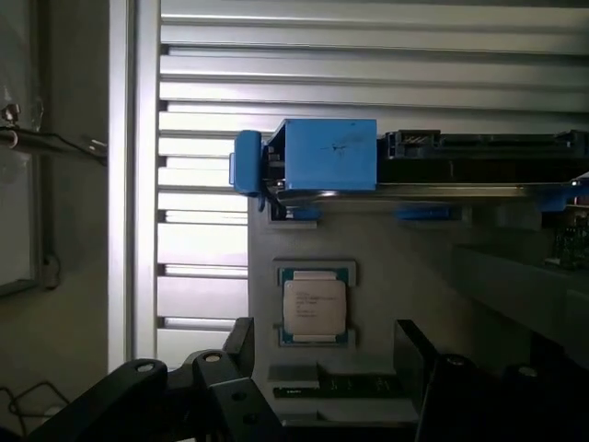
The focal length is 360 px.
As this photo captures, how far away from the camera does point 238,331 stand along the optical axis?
0.431 ft

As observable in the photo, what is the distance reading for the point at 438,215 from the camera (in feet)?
0.760

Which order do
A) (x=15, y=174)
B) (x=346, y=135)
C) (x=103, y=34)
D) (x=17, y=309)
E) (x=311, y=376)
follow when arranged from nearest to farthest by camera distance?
(x=346, y=135)
(x=311, y=376)
(x=15, y=174)
(x=103, y=34)
(x=17, y=309)

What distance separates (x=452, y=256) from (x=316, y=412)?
0.141 m

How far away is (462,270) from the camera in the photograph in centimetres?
23.6

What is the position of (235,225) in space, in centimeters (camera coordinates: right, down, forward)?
(-4.3, 0.0, 26.5)

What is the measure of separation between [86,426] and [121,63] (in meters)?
0.257

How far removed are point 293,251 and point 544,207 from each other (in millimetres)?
156

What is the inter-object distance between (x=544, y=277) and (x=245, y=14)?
24.6 centimetres

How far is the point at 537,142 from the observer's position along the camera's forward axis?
0.105 m

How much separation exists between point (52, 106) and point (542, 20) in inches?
47.23

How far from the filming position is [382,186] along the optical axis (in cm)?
10.7

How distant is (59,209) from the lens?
1082 millimetres

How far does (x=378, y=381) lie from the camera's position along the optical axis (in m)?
0.252

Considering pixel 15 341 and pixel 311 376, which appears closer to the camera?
pixel 311 376

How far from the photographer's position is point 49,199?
108.3cm

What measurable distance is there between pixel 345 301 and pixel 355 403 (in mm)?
66

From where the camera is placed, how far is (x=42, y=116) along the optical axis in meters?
1.003

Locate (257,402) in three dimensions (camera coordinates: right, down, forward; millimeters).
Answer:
(-8, 38, 78)

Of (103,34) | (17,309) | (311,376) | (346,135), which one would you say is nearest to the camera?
(346,135)

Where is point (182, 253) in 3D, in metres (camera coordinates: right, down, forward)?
(-0.082, 0.021, 0.267)

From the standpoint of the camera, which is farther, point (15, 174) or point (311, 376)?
point (15, 174)
